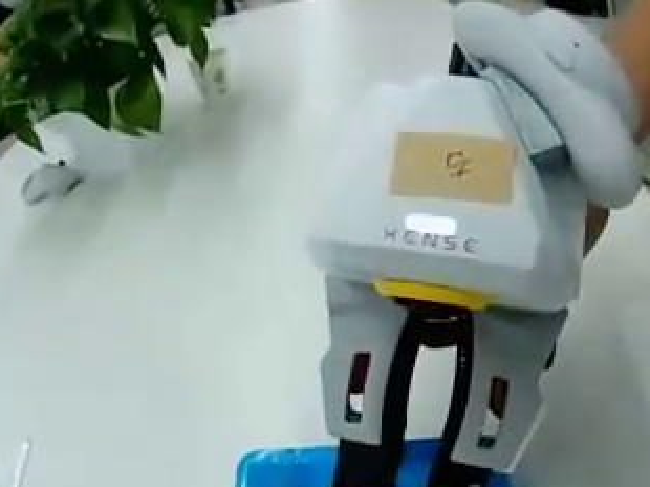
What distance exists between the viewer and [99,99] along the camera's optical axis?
0.426 metres

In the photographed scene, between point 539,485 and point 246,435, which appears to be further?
point 246,435

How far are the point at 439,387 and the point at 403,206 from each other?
0.196 m

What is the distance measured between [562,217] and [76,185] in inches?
26.34

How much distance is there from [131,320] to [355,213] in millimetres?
317

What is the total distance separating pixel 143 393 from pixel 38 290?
23.5cm

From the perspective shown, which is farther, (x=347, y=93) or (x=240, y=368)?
(x=347, y=93)

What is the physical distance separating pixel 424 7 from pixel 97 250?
3.536 ft

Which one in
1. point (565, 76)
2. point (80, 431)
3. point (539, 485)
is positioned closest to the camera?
point (565, 76)

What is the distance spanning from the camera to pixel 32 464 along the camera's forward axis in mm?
254

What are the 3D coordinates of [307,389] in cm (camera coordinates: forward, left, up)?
(26.9, 1.3, -9.1)

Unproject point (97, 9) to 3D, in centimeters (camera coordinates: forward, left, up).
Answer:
(37.9, 24.8, 25.3)

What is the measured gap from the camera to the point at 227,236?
0.409m

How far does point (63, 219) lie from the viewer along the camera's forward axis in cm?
52.5

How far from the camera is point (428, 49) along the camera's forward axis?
2.490 ft

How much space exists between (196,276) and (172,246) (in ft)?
0.195

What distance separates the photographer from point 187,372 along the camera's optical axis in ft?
0.973

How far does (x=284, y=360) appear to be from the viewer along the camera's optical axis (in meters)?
0.289

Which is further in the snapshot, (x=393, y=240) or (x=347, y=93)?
(x=347, y=93)

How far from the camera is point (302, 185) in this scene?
45.0 centimetres

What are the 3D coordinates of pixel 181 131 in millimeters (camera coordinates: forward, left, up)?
(641, 222, 174)

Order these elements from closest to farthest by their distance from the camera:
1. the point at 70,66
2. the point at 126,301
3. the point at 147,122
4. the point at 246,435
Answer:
the point at 246,435 < the point at 126,301 < the point at 70,66 < the point at 147,122

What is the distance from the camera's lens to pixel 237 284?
35.6 centimetres
